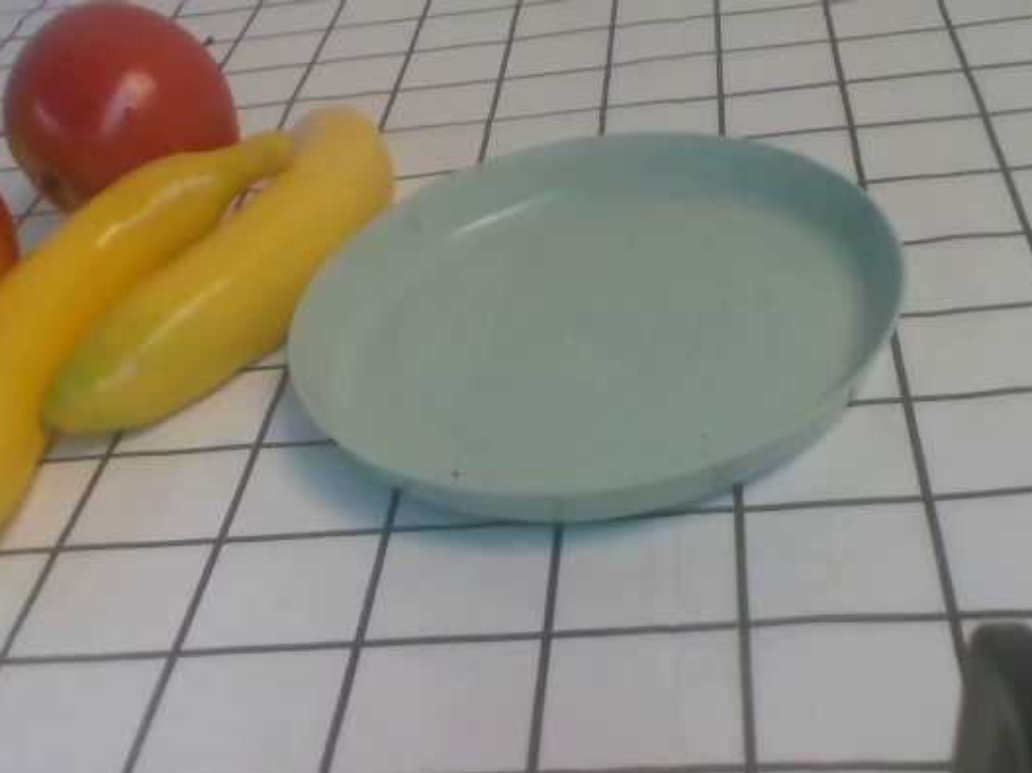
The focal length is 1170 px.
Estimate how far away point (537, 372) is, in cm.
36.1
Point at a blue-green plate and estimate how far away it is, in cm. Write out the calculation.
Pixel: (590, 323)
Edge pixels: (291, 366), (901, 290)
Apparent size = √((901 − 291)² + (366 − 290)²) = 615 px
True size ≈ 18.2 cm
Depth = focal length × true size / apparent size = 1170 × 18.2 / 615 = 34.6 cm
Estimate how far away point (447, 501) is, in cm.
31.6
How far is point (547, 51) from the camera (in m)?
0.54
